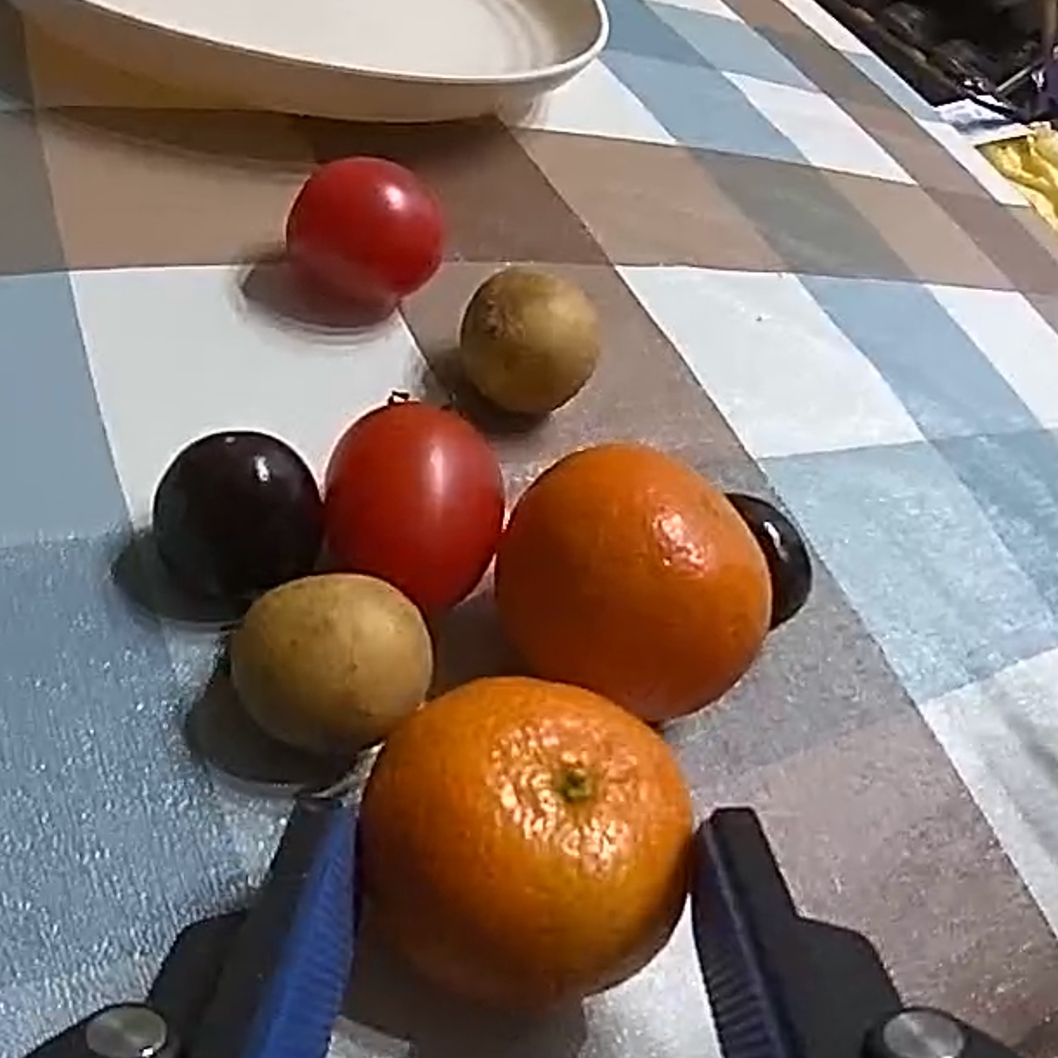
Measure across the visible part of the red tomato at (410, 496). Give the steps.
True size ≈ 2.8 cm
Edge pixels: (331, 456), (497, 542)
Size in pixels = sqrt((497 - 331)^2 + (542 - 456)^2) = 187 px
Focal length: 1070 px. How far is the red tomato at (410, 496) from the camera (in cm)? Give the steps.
Depth = focal length * true size / size in pixels = 1070 * 2.8 / 187 = 16.0 cm
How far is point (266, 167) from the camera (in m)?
0.24
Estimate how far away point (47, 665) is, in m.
0.14
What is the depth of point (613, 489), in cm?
15.3
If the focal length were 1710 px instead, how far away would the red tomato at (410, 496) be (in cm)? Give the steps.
Depth = focal length * true size / size in pixels = 1710 * 2.8 / 187 = 25.6 cm
